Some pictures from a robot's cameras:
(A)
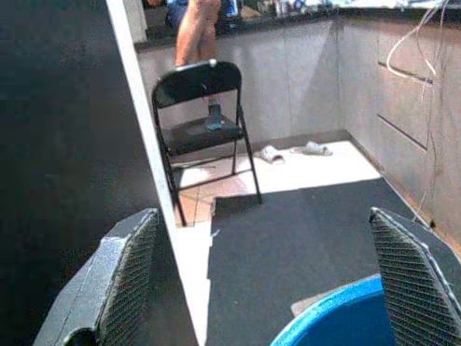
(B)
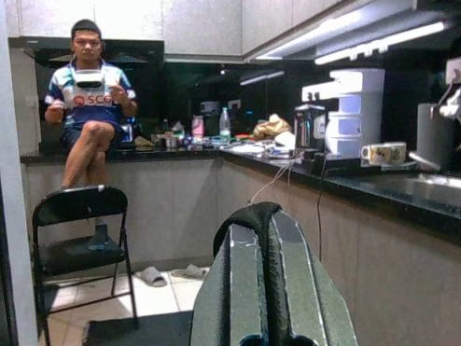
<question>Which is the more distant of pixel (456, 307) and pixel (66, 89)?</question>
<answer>Pixel (66, 89) is more distant.</answer>
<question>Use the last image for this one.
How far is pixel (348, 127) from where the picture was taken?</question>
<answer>It's about 59 in away.</answer>
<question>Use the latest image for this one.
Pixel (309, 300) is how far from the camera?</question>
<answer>Close to 3 in.</answer>
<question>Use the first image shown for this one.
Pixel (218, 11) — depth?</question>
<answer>Somewhere near 63 in.</answer>
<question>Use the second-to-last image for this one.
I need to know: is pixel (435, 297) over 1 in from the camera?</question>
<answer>Yes</answer>
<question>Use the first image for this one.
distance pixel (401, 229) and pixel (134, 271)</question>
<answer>Roughly 3 in in a straight line.</answer>
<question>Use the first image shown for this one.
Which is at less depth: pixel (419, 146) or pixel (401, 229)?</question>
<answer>Pretty sure it's pixel (401, 229).</answer>
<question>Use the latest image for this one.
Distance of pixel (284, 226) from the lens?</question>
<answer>It's about 4 in away.</answer>
